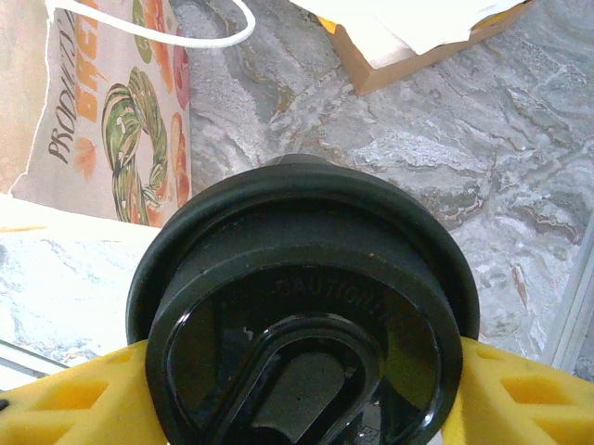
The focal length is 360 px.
> What distance is the takeout coffee @ (306, 316) from the camera at, in mm? Tell me briefly.
The takeout coffee @ (306, 316) sits about 72 mm away.
> Given 200 mm, is pixel (522, 308) nearer the camera than that?
no
> quick check: pixel (578, 329) or pixel (114, 417) closer to cam? Tell me briefly.
It's pixel (114, 417).
> Let me know whether pixel (437, 257) is farther from the camera than 180 mm.
no
> Tell me how far into the scene pixel (187, 220) sits, measured from the camera. [mm] Tell me briefly.
Estimated at 80 mm.
> Estimate the distance from the camera to pixel (374, 291). [mm] Tell me briefly.
It's about 72 mm away.
> So how far away from us is pixel (251, 217) in this picture, in mm? Tell me briefly.
Its depth is about 79 mm.
